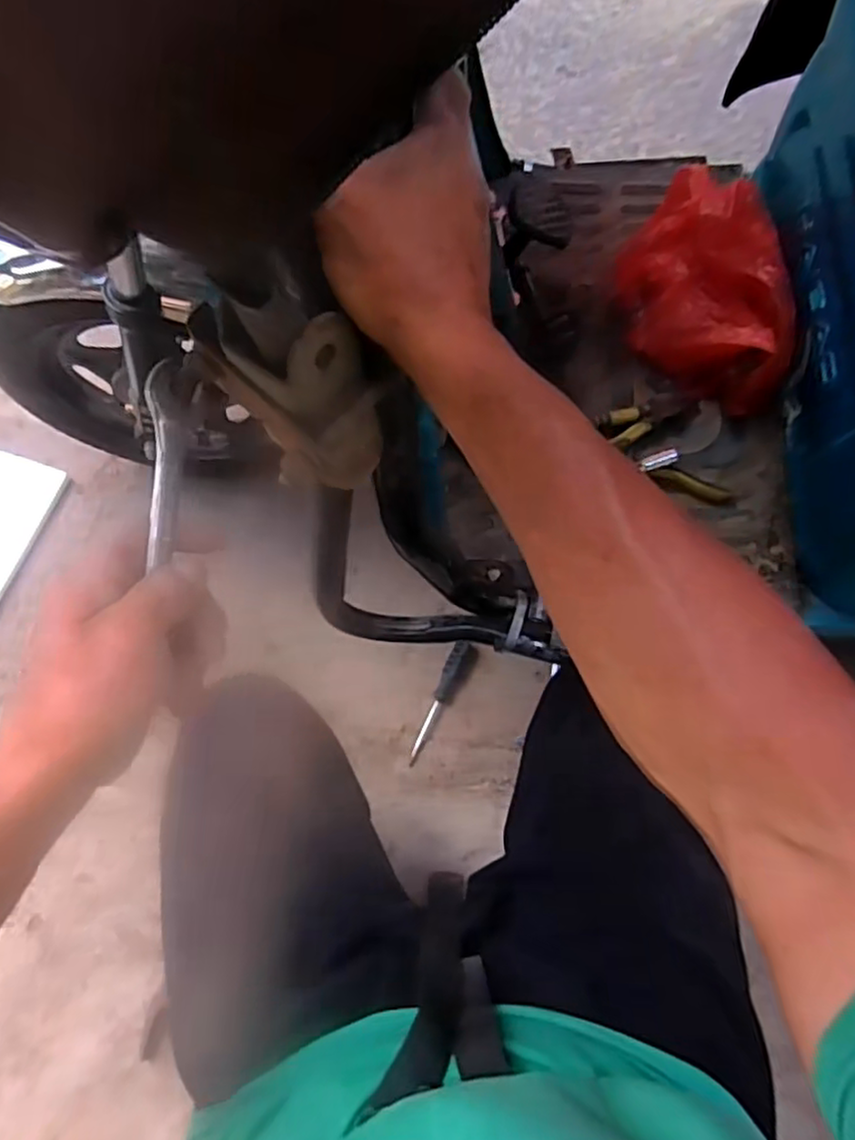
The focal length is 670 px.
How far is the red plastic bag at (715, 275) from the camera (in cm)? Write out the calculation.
Opposite edges: (706, 165), (706, 399)
True size ≈ 26.3 cm
Apparent size = 399 - 165 = 234 px
Depth = focal length * true size / apparent size = 670 * 26.3 / 234 = 75.3 cm
